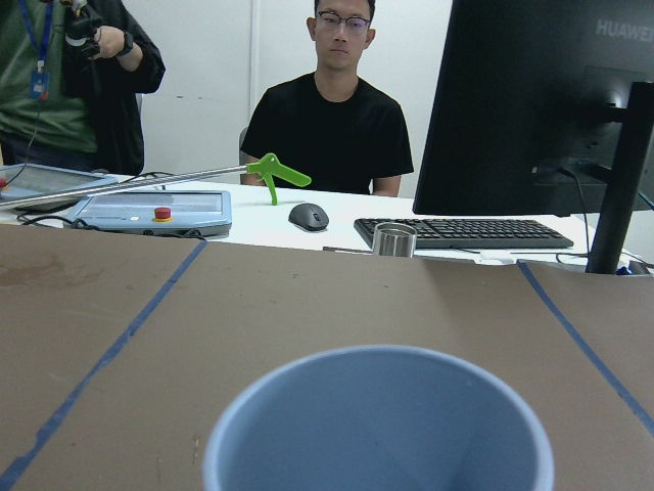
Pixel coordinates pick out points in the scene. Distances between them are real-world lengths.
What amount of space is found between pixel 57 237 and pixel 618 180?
2.411ft

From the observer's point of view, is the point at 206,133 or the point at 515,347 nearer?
the point at 515,347

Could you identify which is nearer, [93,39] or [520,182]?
[520,182]

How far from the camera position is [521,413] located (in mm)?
151

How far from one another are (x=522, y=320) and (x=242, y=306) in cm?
27.5

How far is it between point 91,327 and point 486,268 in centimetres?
44.2

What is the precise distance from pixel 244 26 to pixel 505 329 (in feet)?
7.31

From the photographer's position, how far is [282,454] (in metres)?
0.16

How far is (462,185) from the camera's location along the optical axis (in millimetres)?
656

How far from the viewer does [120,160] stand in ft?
5.35

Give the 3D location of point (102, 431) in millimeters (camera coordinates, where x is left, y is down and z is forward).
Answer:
(139, 115, 290)

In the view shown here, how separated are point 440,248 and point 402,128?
64.0 cm

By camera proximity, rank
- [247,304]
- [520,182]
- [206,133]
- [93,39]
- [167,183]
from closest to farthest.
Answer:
1. [247,304]
2. [520,182]
3. [167,183]
4. [93,39]
5. [206,133]

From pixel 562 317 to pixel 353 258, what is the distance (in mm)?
238

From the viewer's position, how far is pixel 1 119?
148.6cm

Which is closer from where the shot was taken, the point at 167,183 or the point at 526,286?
the point at 526,286

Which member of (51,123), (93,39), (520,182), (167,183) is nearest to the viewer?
(520,182)

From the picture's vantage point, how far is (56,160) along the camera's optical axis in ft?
4.93

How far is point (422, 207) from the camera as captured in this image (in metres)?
0.66

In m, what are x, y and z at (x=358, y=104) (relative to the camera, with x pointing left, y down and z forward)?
(-0.091, -0.422, 1.434)

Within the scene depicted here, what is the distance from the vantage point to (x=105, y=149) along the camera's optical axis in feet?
5.22

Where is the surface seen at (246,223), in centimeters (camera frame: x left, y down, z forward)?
(17.0, -4.2, 98.3)

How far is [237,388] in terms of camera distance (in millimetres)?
339
